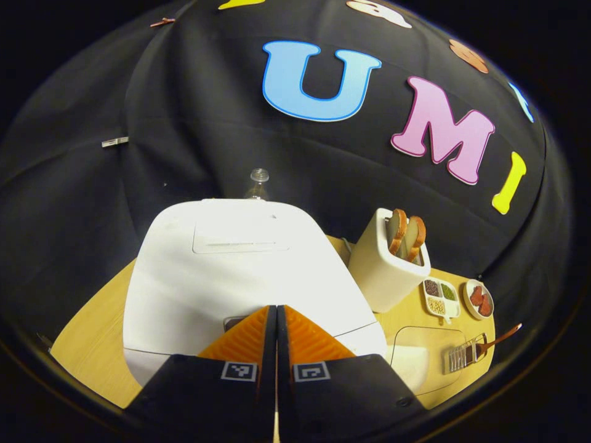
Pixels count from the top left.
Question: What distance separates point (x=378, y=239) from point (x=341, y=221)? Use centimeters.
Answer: Close to 26.4 centimeters.

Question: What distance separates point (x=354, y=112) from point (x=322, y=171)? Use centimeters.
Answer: Close to 21.5 centimeters.

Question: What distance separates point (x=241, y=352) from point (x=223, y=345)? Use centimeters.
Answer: Close to 1.2 centimeters.

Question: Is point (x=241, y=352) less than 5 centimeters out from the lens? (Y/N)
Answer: N

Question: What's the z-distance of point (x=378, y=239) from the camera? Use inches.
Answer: Roughly 13.3 inches.

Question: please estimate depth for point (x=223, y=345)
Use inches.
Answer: I'd estimate 3.2 inches.

